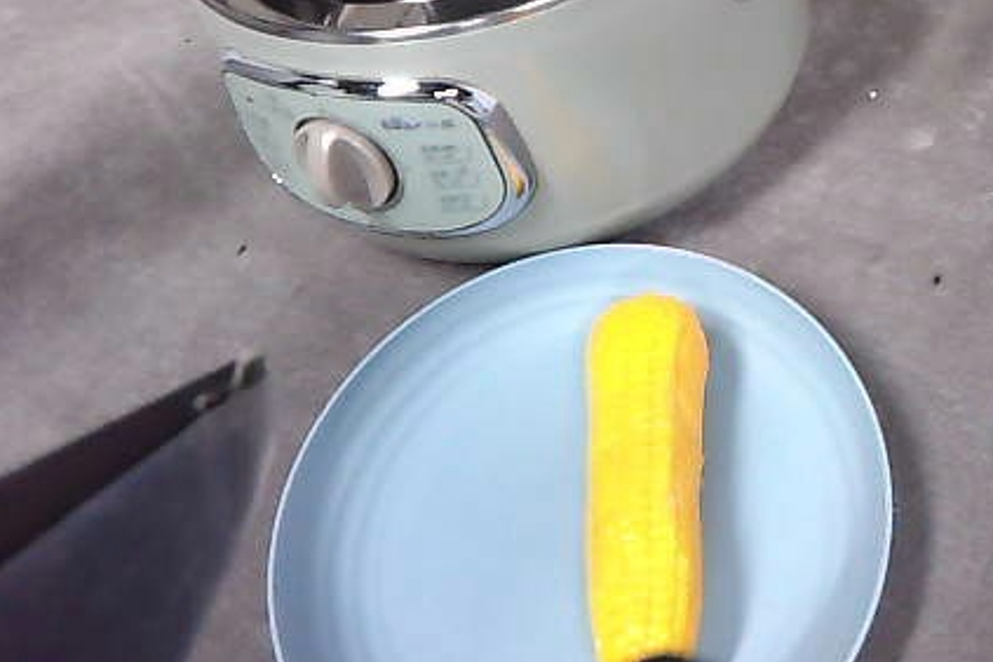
Query: Which side of the corn would you tap to send it toward the middle of the picture, left or right? Answer in JSON.
Result: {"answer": "right"}
Query: When adding a border on one side to centre the corn, which side is left without a border, left or right? Answer in JSON.
Result: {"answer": "left"}
